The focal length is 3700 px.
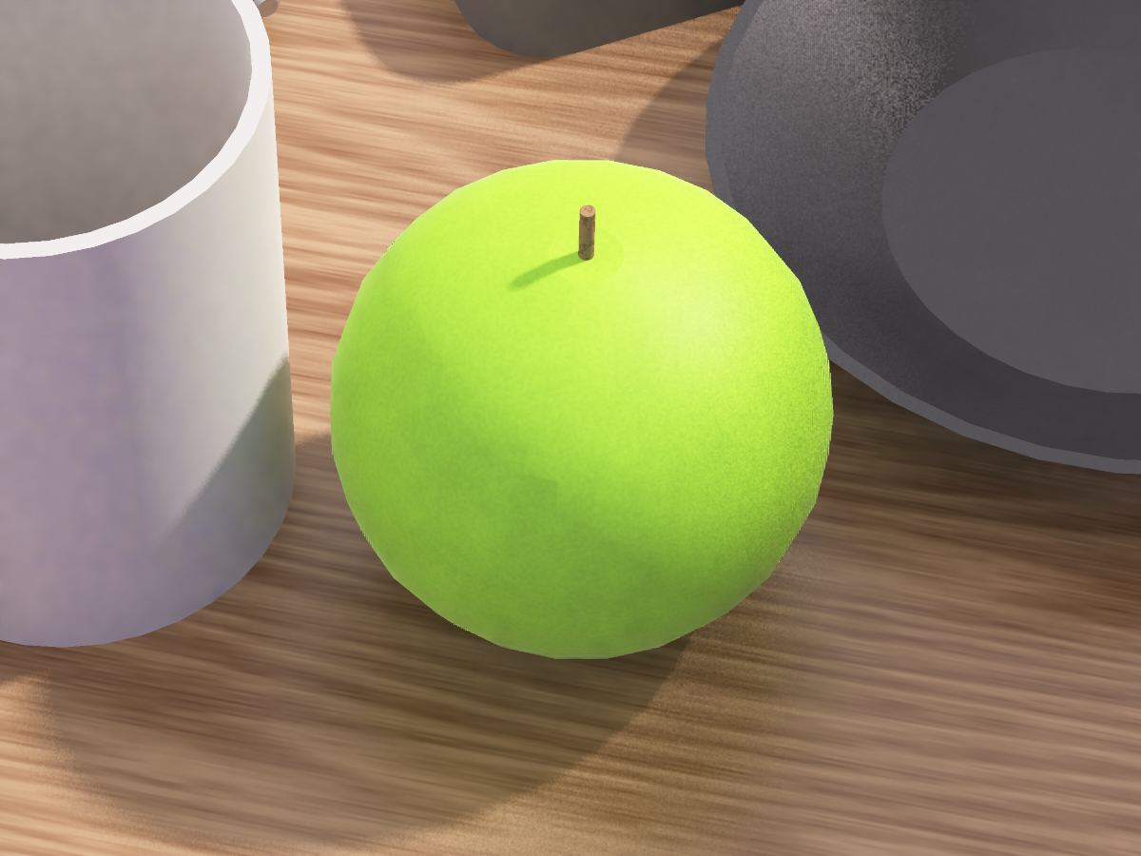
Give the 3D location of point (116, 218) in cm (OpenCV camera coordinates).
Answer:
(-8.0, -3.7, 65.1)

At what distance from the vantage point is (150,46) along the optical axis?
0.613 metres

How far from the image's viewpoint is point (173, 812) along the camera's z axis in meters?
0.605

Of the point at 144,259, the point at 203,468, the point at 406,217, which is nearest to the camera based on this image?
the point at 144,259

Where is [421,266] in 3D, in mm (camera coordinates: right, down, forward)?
(-24, -26, 588)

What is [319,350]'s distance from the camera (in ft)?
2.190

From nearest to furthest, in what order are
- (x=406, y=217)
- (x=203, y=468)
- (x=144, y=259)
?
(x=144, y=259) → (x=203, y=468) → (x=406, y=217)

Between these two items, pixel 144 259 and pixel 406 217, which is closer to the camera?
pixel 144 259

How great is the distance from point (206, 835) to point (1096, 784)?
0.147 m

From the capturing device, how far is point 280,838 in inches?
23.71

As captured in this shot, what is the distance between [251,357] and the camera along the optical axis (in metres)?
0.598

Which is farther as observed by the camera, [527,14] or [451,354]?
[527,14]

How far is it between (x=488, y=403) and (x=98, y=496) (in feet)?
0.225

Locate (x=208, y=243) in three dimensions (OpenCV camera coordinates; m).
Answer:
(-0.055, -0.028, 0.567)

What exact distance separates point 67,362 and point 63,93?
75 millimetres

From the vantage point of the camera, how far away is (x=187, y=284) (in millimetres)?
569

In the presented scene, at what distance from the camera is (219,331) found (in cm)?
58.4

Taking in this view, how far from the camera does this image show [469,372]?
22.63 inches

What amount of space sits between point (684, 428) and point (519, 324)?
0.099ft

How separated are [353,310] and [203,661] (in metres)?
0.068

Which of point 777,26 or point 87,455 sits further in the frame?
point 777,26

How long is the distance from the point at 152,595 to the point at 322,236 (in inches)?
3.69

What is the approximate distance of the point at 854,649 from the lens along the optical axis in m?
0.628
